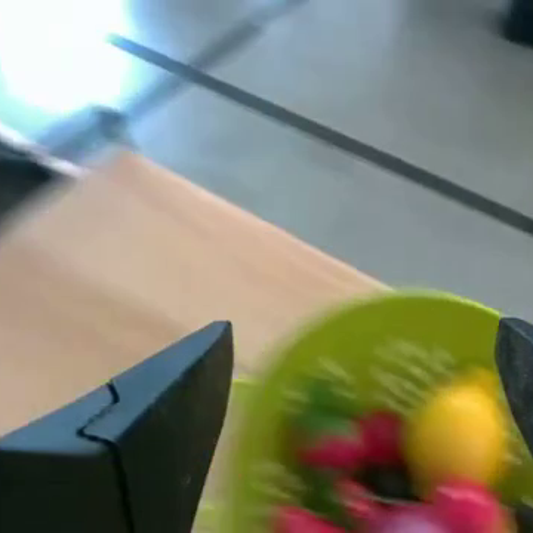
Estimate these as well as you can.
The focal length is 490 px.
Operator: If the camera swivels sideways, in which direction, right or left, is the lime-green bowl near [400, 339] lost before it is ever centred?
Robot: left
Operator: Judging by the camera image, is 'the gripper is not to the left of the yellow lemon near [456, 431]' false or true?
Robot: false
